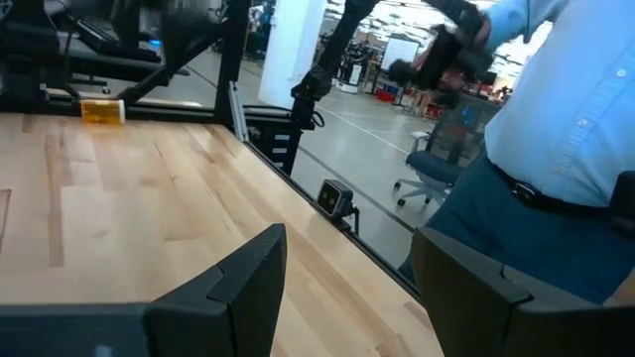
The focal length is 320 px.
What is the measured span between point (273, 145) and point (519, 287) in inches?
35.15

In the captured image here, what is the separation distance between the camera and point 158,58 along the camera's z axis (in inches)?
37.29

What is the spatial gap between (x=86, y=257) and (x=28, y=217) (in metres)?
0.091

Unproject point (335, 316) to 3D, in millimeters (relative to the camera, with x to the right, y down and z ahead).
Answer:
(15, 133, 314)

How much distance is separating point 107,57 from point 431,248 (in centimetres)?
103.6

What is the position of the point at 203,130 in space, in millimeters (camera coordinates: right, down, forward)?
(-261, -114, 717)

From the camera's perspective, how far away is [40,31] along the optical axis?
507 millimetres

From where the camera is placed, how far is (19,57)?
0.516 m

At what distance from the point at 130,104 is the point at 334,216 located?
494 millimetres

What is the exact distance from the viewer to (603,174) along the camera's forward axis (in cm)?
40.8

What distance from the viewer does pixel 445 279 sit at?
0.082m

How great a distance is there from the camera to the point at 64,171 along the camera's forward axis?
0.420 metres

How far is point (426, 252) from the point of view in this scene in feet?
0.306

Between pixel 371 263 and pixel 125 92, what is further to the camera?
pixel 125 92

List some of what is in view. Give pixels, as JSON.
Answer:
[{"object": "light shirt", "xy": [566, 129]}]

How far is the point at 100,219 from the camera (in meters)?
0.355

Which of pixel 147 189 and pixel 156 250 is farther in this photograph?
pixel 147 189
